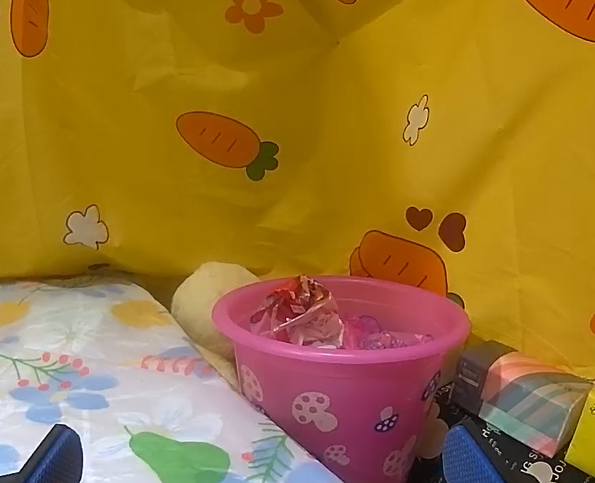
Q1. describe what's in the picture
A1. A pink bucket with mushroom-like prints holds shiny plastic packaging, with a floral cloth to its left, a pale yellow fuzzy item behind it, boxes to its right and a yellow carrot-patterned sheet as the backdrop.

Q2. Estimate how far from the lens the pink bucket at (350, 407) is. Report lengths in inches.
A2. 12.6 in

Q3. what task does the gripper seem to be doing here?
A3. Possibly picking from or dropping into the bucket

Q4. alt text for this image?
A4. A pink bucket holding crinkly plastic wrappers stands in front of a yellow carrot-print backdrop.

